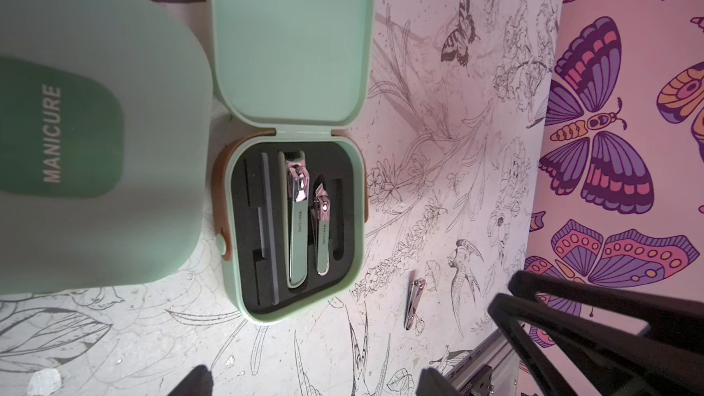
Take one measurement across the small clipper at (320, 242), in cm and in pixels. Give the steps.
Real span ≈ 6.1 cm
Opposite edges: (320, 275), (322, 184)
Apparent span = √((322 - 320)² + (275 - 184)²) = 91 px
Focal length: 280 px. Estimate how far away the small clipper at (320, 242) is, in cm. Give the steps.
Distance = focal length · real span / apparent span = 280 · 6.1 / 91 = 18.8 cm
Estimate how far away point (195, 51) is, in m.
0.119
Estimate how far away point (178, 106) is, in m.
0.118
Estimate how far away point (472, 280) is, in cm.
41.1
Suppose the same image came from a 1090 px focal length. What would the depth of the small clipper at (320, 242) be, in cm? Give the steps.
Distance = focal length · real span / apparent span = 1090 · 6.1 / 91 = 73.1 cm
